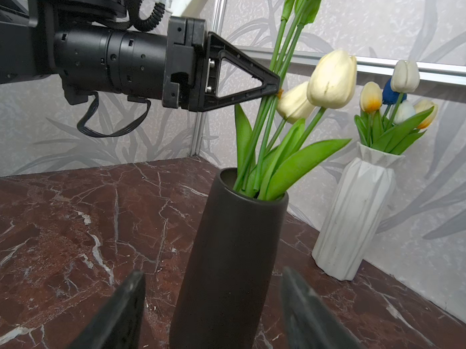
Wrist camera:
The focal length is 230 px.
[request] To hold on to the white vase @ column 366, row 184 for as long as possible while panning, which way should the camera go, right or left?
[reply] right
[request] Rejecting the object shown lower in the frame, which of the white vase @ column 366, row 184 or the black vase @ column 230, row 264 would be chosen?
[reply] the white vase
[request] If pixel rows were numbered from the bottom of the photo upward, which of the white vase @ column 366, row 184 or the black vase @ column 230, row 264 would sit on a lower-numbered row?
[reply] the black vase
[request] If I tell a helper to swap the black vase @ column 230, row 264 with the white vase @ column 366, row 184, in which direction would they carry the white vase @ column 366, row 184 across the image, right or left?
[reply] left
